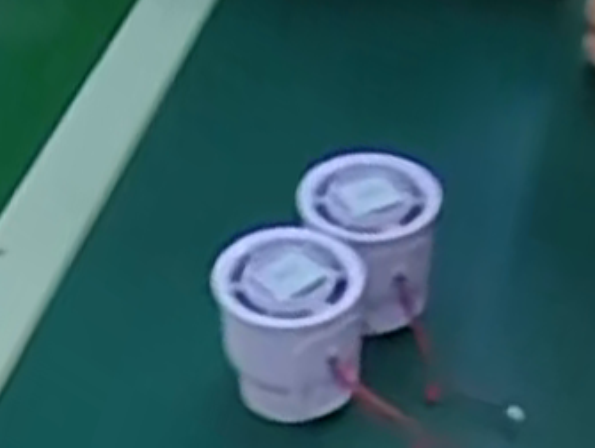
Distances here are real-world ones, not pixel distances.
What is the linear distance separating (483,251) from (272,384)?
0.23 metres

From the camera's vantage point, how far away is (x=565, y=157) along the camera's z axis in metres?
0.68

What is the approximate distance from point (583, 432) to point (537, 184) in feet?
0.47

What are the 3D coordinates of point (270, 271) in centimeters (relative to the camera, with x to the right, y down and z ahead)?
(-1.0, 1.7, 47.6)

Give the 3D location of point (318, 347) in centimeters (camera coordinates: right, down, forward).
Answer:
(0.7, 4.3, 46.5)

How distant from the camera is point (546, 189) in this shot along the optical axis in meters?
0.68

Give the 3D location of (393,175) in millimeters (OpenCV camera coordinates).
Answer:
(37, -19, 515)

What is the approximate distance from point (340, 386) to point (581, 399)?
169 mm

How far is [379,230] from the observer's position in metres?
0.50

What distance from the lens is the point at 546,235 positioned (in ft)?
2.18

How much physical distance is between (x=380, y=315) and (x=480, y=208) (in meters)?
0.19

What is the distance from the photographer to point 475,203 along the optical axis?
0.69m

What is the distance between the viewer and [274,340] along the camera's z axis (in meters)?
0.47

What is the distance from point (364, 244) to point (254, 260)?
0.141 feet

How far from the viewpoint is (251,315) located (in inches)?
18.35

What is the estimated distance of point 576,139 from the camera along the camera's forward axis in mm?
674

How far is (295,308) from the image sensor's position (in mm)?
462
